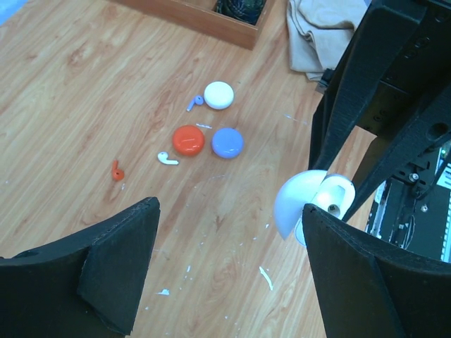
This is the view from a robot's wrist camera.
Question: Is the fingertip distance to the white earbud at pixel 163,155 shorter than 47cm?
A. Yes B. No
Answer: A. Yes

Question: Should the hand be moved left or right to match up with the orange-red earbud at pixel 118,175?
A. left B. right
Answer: A. left

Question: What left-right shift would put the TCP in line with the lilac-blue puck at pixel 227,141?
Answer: Left by 0.7cm

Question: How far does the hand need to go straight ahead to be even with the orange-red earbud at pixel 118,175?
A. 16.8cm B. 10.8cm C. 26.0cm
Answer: A. 16.8cm

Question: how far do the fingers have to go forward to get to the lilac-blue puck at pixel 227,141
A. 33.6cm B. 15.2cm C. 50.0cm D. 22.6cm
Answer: D. 22.6cm

